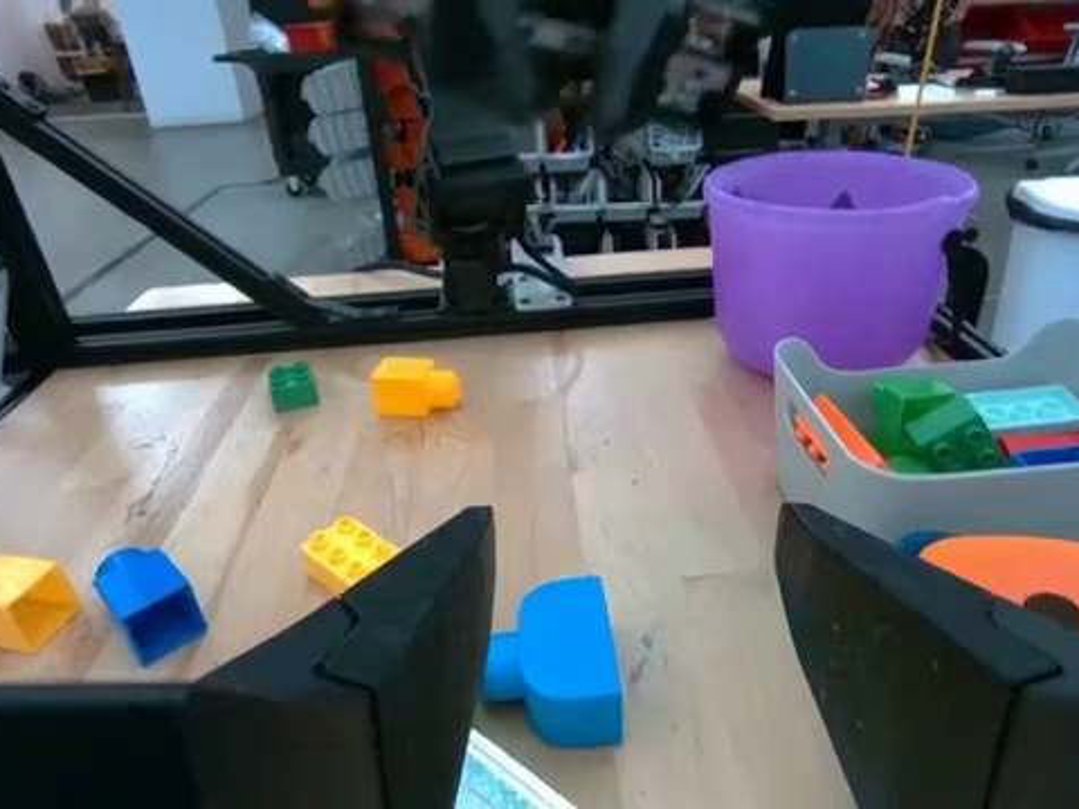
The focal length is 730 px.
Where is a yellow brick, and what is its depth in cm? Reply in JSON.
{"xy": [342, 549], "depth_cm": 36.2}
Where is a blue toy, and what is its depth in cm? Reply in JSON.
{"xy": [551, 666], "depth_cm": 28.5}
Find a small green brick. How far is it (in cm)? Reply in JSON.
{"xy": [293, 380], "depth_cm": 52.9}
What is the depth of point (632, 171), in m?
2.161
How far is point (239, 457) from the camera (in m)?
0.480
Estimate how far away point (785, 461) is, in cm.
40.0
